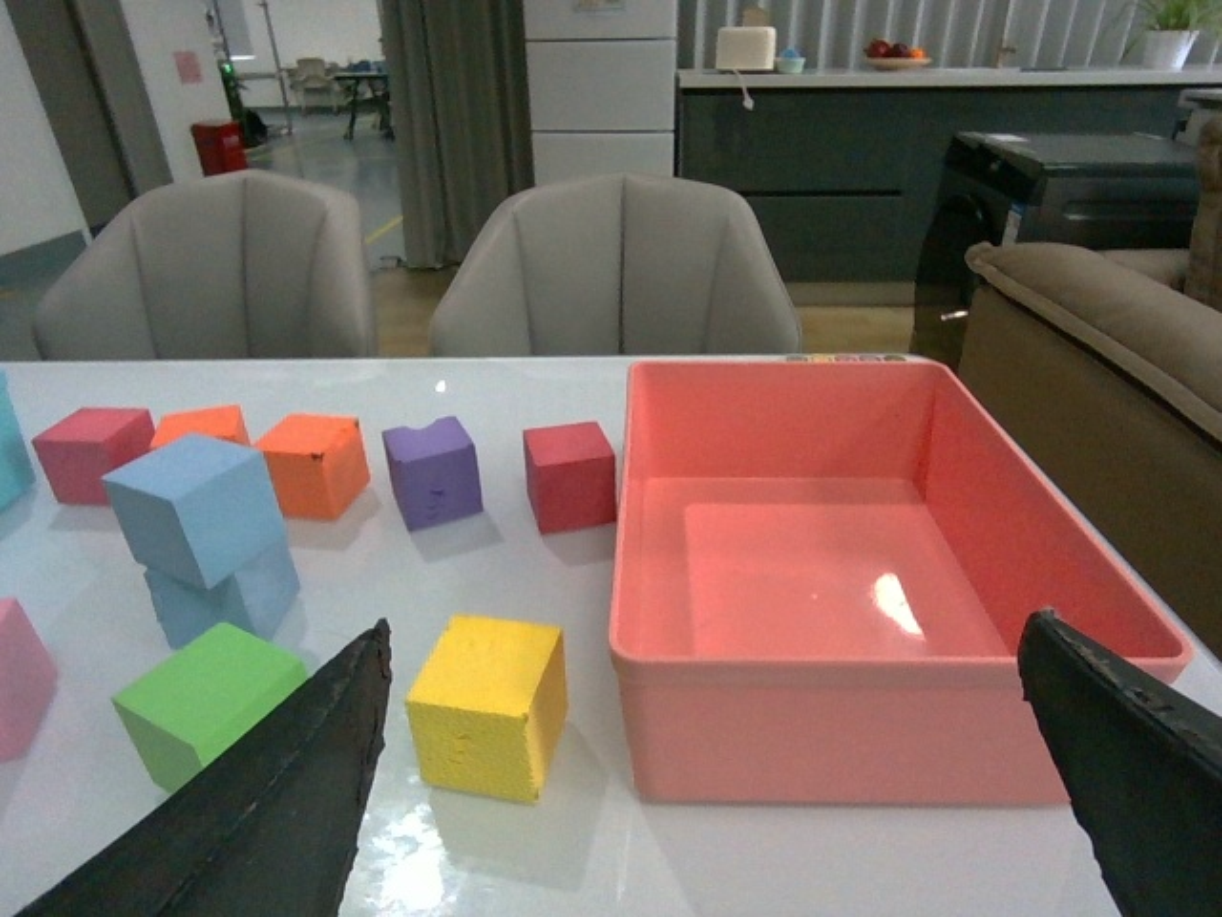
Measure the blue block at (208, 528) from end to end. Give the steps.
Actual size ≈ 8.5 cm
Opposite edges: (169, 443), (230, 575)
Apparent size = √((230 − 169)² + (575 − 443)²) = 145 px
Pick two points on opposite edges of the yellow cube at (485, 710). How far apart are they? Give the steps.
Actual size ≈ 8.4 cm
Opposite edges: (472, 791), (501, 620)
Apparent size = √((501 − 472)² + (791 − 620)²) = 173 px
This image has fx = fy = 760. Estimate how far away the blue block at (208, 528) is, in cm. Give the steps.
Depth = focal length × actual size ÷ apparent size = 760 × 8.5 ÷ 145 = 44.6 cm
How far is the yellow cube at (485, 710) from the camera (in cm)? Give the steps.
Depth = focal length × actual size ÷ apparent size = 760 × 8.4 ÷ 173 = 36.9 cm
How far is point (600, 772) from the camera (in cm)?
39.3
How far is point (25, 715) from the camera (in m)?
0.42
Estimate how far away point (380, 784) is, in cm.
38.7
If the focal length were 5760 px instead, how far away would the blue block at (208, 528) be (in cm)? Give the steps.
Depth = focal length × actual size ÷ apparent size = 5760 × 8.5 ÷ 145 = 337.7 cm
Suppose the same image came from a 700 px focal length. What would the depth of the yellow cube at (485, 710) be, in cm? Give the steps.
Depth = focal length × actual size ÷ apparent size = 700 × 8.4 ÷ 173 = 34.0 cm
